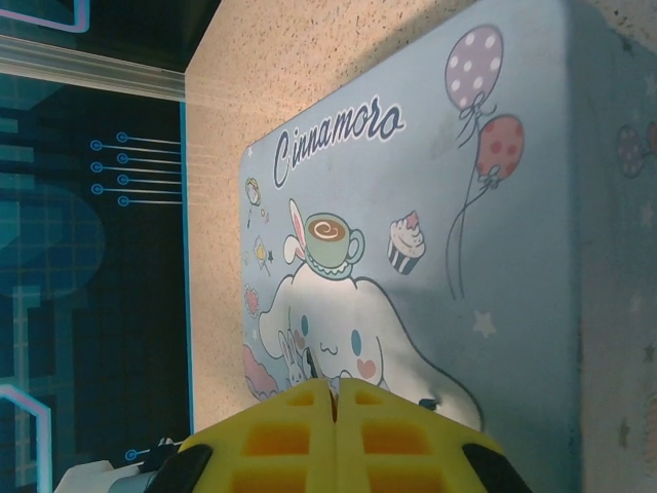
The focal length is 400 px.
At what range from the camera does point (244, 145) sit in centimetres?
42.6

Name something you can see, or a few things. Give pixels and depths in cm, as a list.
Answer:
- tin [431,308]: 9.4 cm

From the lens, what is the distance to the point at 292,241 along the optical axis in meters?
0.15

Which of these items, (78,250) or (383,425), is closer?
(383,425)

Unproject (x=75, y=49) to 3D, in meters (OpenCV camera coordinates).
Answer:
(-0.401, -0.316, 0.626)

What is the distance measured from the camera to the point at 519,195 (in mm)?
77

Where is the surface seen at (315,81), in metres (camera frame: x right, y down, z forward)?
(-0.011, -0.126, 0.298)

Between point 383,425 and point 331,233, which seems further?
point 331,233

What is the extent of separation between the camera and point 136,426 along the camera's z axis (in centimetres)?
67.7

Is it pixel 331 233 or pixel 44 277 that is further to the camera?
pixel 44 277

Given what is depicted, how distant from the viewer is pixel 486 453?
0.06m

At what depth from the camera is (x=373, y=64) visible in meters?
0.24

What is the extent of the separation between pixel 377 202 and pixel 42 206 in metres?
0.69

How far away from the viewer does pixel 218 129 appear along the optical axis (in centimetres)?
51.0

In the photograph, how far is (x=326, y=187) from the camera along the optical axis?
130 mm

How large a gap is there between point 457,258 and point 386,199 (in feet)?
0.09

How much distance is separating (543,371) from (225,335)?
1.524 ft

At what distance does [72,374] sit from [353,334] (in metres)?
0.69
